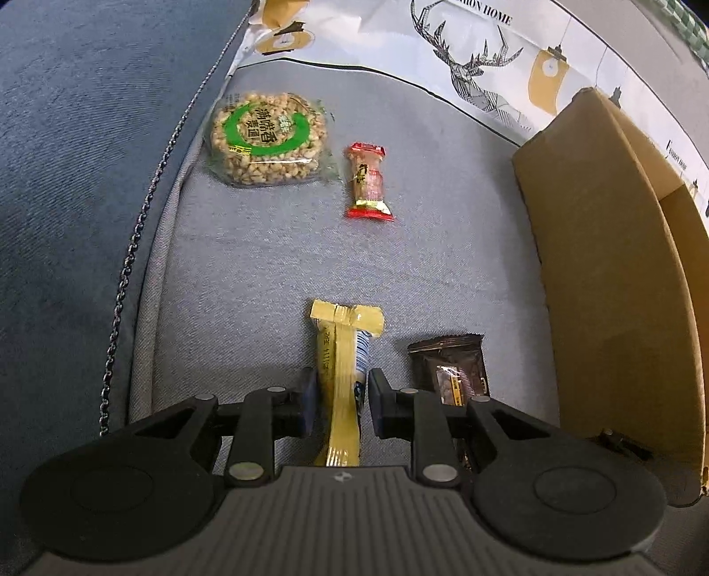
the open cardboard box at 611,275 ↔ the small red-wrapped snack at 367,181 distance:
19.4 centimetres
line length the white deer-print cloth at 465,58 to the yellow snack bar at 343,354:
44.7 centimetres
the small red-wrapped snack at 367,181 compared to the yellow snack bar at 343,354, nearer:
The yellow snack bar
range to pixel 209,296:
17.9 centimetres
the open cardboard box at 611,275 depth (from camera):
18.3 centimetres
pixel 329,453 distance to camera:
13.1 centimetres
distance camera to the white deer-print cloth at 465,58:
35.2 centimetres
